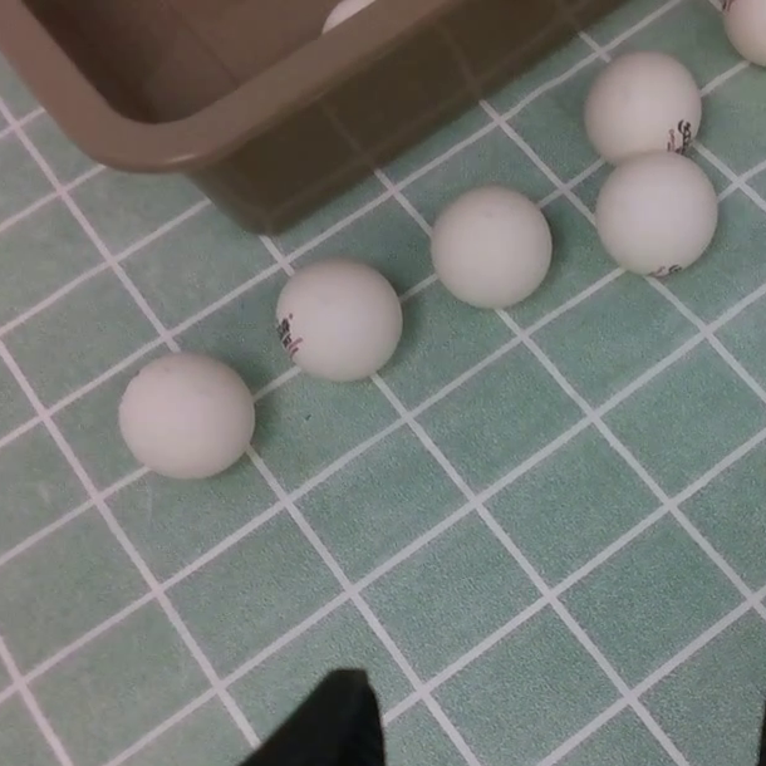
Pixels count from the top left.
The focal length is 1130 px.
For my lab report, what is the width of the ball at (642, 104)? No need to be exact.
Answer:
About 4cm.
